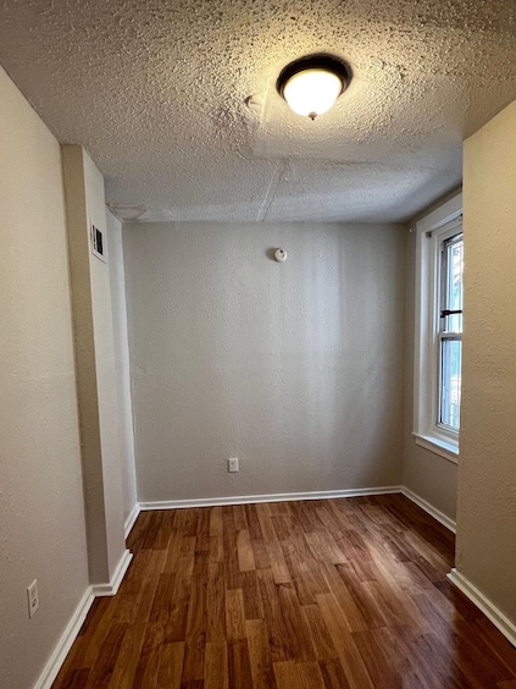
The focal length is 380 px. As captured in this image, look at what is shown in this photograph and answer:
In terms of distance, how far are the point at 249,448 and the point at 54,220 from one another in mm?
2113

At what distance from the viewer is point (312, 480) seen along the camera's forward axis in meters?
3.19

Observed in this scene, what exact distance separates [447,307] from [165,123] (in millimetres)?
2265

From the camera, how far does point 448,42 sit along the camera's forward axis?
4.51 ft

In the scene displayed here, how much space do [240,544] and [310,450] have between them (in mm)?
1041

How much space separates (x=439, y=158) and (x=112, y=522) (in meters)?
2.71

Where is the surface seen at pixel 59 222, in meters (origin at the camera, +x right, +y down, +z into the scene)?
(-0.92, -0.54, 1.91)

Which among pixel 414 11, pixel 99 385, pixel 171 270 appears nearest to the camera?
pixel 414 11

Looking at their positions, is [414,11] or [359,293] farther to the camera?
[359,293]

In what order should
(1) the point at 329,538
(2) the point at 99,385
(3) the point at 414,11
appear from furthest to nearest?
(1) the point at 329,538 → (2) the point at 99,385 → (3) the point at 414,11

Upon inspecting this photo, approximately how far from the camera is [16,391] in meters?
1.37

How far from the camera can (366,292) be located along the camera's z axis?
328 cm

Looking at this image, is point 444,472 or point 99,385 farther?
point 444,472

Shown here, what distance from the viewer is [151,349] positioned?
3109 mm

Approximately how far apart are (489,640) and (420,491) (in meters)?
1.52

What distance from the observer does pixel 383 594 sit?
72.7 inches

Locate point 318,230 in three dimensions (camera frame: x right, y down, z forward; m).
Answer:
(0.51, -0.90, 3.27)

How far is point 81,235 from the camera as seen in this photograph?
2.01 meters

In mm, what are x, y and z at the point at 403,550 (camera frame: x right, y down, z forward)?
(936, 1332, 2276)

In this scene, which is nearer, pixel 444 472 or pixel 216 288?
pixel 444 472

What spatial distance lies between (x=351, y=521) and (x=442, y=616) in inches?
42.9

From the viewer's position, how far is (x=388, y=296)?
10.8 feet

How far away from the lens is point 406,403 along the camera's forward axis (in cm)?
324
